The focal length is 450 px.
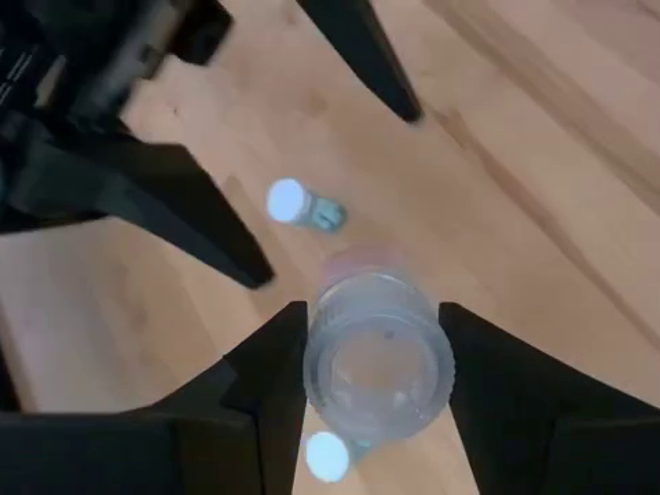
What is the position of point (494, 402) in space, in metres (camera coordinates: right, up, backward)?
(0.028, -0.027, -0.076)

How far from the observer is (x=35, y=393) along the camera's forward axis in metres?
0.451

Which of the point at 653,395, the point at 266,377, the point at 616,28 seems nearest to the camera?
the point at 266,377

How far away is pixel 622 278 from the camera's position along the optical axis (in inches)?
9.23

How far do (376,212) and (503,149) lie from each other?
0.292 feet

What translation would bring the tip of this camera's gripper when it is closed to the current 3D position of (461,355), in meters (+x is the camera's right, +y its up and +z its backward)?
(0.016, -0.002, 0.020)

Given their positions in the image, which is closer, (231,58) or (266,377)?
(266,377)

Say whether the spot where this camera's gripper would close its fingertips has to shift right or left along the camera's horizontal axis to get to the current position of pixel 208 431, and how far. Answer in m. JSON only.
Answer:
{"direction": "left", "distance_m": 0.023}

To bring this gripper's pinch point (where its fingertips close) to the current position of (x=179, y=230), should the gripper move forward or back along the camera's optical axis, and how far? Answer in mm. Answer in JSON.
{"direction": "forward", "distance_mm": 25}

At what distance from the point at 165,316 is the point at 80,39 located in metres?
0.284

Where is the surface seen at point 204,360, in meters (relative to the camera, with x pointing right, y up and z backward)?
(-0.101, -0.091, -0.355)

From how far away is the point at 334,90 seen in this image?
0.328m

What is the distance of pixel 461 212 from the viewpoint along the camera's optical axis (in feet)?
0.909

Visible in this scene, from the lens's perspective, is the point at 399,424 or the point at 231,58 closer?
the point at 399,424

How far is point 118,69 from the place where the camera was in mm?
142

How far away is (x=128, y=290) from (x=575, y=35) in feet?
1.292

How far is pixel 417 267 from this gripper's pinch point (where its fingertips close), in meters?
0.182

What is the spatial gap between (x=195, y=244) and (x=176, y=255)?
26.4cm

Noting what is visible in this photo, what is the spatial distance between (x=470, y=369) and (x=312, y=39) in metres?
0.319

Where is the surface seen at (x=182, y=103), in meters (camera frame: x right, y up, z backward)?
(-0.133, 0.129, -0.399)

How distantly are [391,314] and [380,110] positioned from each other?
0.824 feet

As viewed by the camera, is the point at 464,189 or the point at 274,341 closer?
the point at 274,341

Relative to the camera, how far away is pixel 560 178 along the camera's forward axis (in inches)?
9.98

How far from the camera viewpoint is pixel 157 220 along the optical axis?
0.135 m

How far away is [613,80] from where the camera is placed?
0.246m

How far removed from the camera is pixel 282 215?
0.265 metres

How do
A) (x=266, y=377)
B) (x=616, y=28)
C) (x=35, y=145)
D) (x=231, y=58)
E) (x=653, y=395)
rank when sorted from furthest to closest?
(x=231, y=58) > (x=616, y=28) > (x=653, y=395) > (x=35, y=145) > (x=266, y=377)
